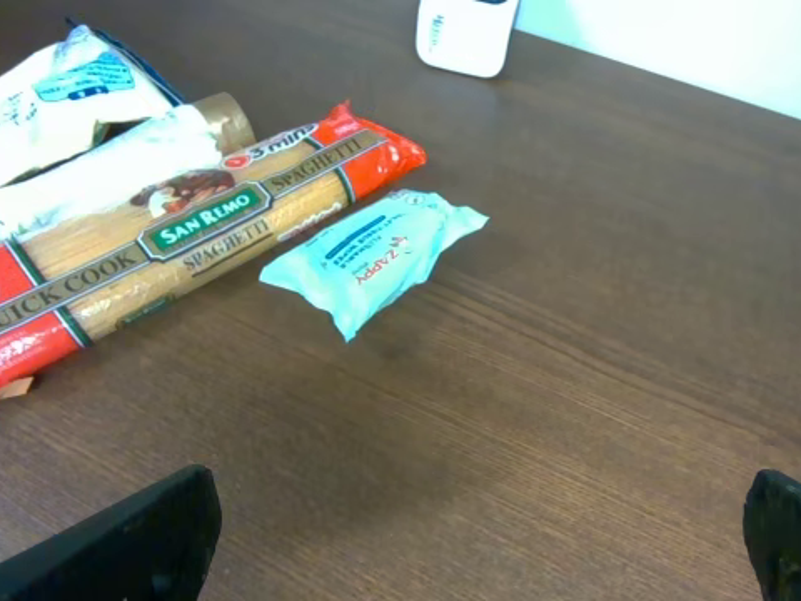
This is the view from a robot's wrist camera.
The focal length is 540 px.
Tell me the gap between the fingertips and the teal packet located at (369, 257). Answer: Roughly 24.6 cm.
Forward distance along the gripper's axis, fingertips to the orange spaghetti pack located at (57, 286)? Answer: 19.1 cm or so.
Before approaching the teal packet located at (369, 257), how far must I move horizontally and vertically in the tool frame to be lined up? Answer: Shift 6.8 cm left and 4.1 cm down.
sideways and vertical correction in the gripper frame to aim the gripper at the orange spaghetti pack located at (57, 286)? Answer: Shift 22.9 cm left and 4.2 cm down.
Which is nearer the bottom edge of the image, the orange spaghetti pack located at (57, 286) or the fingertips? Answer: The fingertips are closer to the bottom edge than the orange spaghetti pack located at (57, 286).
